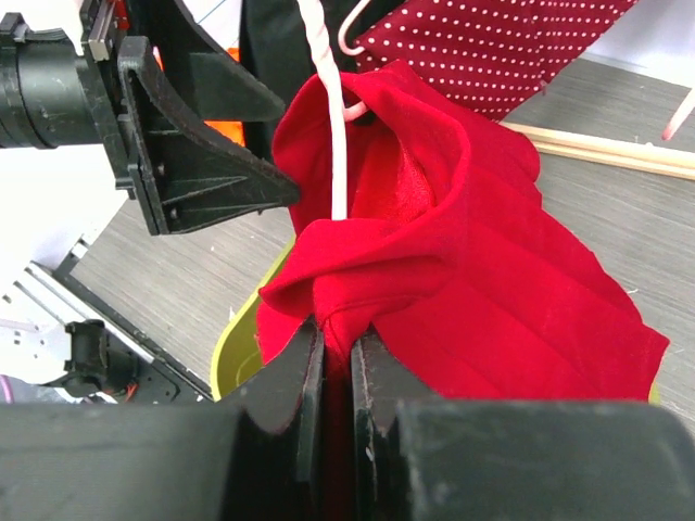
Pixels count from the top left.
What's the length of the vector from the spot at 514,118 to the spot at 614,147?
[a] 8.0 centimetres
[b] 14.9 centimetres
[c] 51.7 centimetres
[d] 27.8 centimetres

b

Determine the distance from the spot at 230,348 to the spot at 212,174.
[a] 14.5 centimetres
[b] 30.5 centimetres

b

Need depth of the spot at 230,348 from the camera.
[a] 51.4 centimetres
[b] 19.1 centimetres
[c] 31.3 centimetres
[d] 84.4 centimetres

a

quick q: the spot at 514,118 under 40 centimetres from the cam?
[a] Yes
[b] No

b

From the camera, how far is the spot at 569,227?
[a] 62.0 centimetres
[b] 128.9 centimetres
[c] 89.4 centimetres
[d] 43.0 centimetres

a

